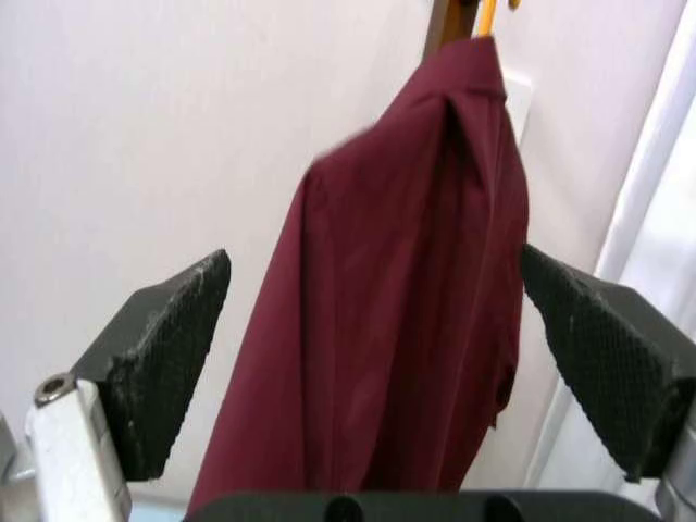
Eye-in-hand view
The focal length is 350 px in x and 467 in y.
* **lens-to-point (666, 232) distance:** 47.9 cm
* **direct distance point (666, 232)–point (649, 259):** 3.2 cm
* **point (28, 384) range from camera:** 55.1 cm
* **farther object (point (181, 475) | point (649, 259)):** point (181, 475)
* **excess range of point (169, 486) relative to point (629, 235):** 11.4 cm
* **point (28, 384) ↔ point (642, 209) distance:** 93.4 cm
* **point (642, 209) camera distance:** 49.6 cm
